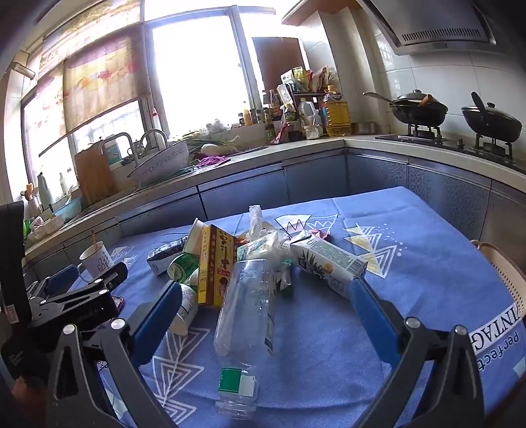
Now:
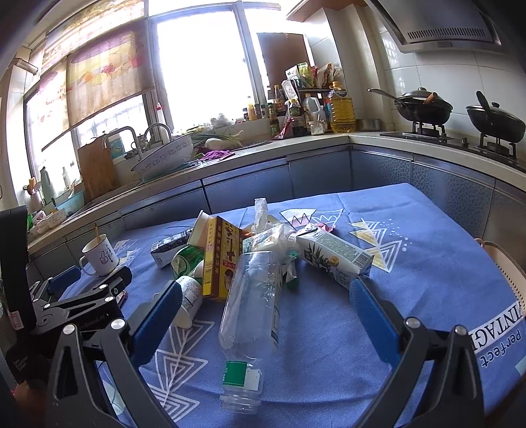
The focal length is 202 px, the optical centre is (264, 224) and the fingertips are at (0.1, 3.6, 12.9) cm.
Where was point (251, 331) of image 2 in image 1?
[246, 338]
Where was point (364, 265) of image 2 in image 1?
[358, 272]
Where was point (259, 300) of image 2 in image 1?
[253, 308]
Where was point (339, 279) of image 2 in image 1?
[333, 285]
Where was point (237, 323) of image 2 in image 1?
[232, 330]
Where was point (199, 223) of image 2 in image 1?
[194, 231]
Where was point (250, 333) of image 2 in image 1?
[245, 340]
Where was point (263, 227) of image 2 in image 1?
[258, 234]
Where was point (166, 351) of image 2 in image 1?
[163, 358]
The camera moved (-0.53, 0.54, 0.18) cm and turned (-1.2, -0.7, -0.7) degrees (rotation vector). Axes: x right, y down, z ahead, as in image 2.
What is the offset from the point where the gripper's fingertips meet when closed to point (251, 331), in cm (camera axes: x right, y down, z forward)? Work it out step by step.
Same point in image 1: (246, 338)
Lens distortion: too large to triangulate
Depth ≈ 18.1 cm
Right of the camera ≈ -1.3 cm
Down from the camera ≈ 10.7 cm
Offset = (right, down, depth) − fingertips = (-1.3, 10.7, 18.1) − (0.1, 3.6, 12.9) = (-1.4, 7.1, 5.2) cm
Is that point where the fingertips would close? no
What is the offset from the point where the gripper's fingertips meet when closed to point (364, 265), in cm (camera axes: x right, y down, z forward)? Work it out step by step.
Same point in image 1: (358, 272)
Lens distortion: too large to triangulate
Depth ≈ 23.0 cm
Right of the camera ≈ 12.7 cm
Down from the camera ≈ 5.2 cm
Offset = (right, down, depth) − fingertips = (12.7, 5.2, 23.0) − (0.1, 3.6, 12.9) = (12.6, 1.6, 10.1) cm
Is that point where the fingertips would close? no
